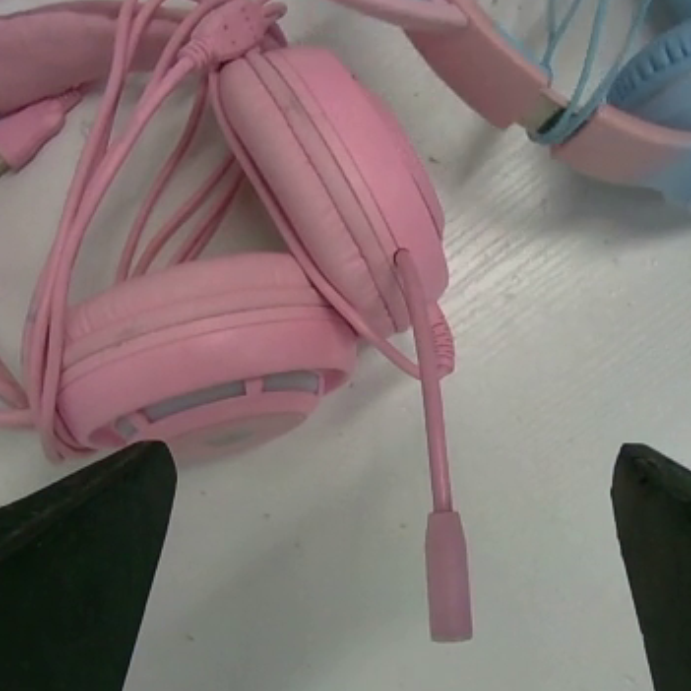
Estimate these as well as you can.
L/R of the all-pink headphones located at (209, 355) w.r.t. gripper = left
remaining gripper advance to the all-pink headphones located at (209, 355) = 6 centimetres
